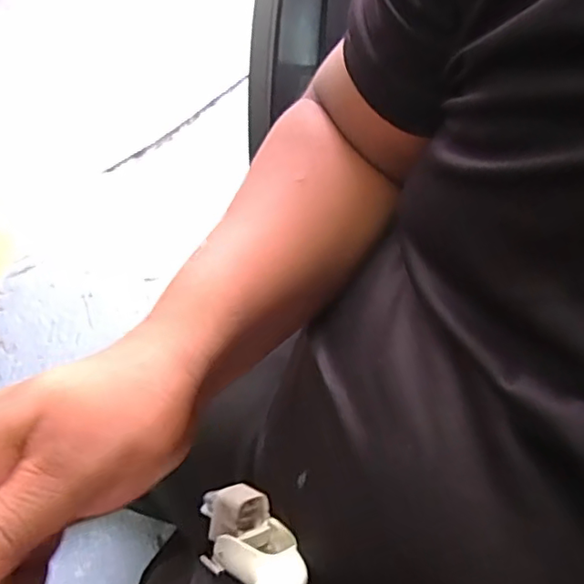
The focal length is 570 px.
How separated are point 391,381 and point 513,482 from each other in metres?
0.07

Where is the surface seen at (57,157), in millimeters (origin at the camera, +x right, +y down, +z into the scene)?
(-605, -356, 1508)

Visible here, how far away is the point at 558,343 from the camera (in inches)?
8.41

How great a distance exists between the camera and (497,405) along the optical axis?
23.2cm

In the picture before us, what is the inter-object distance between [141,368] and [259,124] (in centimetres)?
43.1

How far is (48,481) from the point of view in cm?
21.1

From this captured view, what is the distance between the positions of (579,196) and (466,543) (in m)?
0.15

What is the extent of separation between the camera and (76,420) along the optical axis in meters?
0.22

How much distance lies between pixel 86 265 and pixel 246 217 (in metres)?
1.09

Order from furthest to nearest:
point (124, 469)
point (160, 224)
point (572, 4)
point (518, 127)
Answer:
point (160, 224)
point (124, 469)
point (518, 127)
point (572, 4)

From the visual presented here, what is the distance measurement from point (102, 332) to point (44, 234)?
0.27m

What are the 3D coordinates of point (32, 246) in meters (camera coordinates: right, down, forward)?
(-0.585, -0.107, 1.325)

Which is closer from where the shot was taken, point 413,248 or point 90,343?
point 413,248

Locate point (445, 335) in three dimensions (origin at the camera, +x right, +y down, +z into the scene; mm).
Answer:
(71, 19, 259)

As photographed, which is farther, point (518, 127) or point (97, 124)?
point (97, 124)

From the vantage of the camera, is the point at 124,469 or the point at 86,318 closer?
the point at 124,469

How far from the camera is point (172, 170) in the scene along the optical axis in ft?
4.99

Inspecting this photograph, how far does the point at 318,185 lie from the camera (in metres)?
0.34

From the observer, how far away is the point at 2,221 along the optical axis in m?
1.32

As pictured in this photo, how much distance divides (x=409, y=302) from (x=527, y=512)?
11.0 centimetres

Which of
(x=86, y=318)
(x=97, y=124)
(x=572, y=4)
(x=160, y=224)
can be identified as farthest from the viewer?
(x=97, y=124)

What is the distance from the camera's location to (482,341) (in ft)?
0.79

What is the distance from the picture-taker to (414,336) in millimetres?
278
